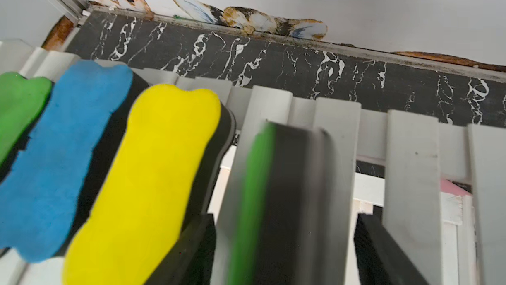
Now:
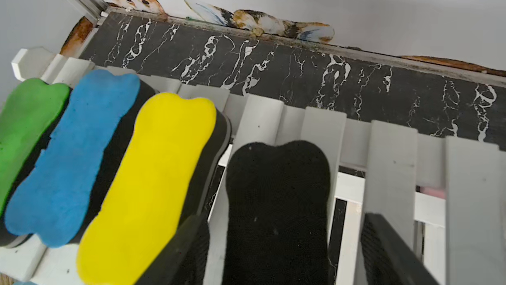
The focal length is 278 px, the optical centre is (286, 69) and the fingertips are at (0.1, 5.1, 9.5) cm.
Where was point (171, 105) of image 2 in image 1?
[169, 97]
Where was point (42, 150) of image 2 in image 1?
[20, 151]
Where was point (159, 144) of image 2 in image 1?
[156, 140]
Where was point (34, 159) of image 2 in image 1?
[11, 161]
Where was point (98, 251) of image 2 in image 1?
[87, 264]
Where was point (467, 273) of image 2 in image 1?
[504, 270]
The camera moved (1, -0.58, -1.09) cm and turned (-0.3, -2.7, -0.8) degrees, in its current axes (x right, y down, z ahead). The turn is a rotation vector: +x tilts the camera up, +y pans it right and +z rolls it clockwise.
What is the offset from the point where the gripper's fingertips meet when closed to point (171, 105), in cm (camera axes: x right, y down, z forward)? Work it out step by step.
Match in image 1: (169, 97)
Lens distortion: small
With the camera's turn undone = (169, 97) rotated by (0.3, 2.7, 0.8) degrees = (184, 94)
Parallax in x = 184 - 171 = 13 px
Pixels from centre = 184 - 286 = -102 px
Depth = (focal length * move right - pixels from centre * move ahead) / parallax = (278 * 1 - (-102) * (-1.09)) / 13 = (278 - 111.18) / 13 = 166.82 / 13 = 12.8 cm
Right of the camera ≈ -5.3 cm
Down from the camera ≈ 1.5 cm
From the fingertips = (right, down, depth) - fingertips = (-5.3, 1.5, 12.8) - (0.1, 5.1, 9.5) = (-5.4, -3.6, 3.3) cm
If I closed now, would that point be between the fingertips? no
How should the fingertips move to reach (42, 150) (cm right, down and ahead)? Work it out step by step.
Match in image 1: (20, 151)
Lens distortion: small
With the camera's turn undone = (20, 151) rotated by (0.3, 2.7, 0.8) degrees = (43, 143)
Parallax in y = 143 - 150 = -7 px, too small to triangulate
Depth by eye ≈ 12.6 cm
Right of the camera ≈ -11.0 cm
Down from the camera ≈ 3.4 cm
From the fingertips = (right, down, depth) - fingertips = (-11.0, 3.4, 12.6) - (0.1, 5.1, 9.5) = (-11.1, -1.7, 3.1) cm
If I closed now, would that point be between the fingertips? no
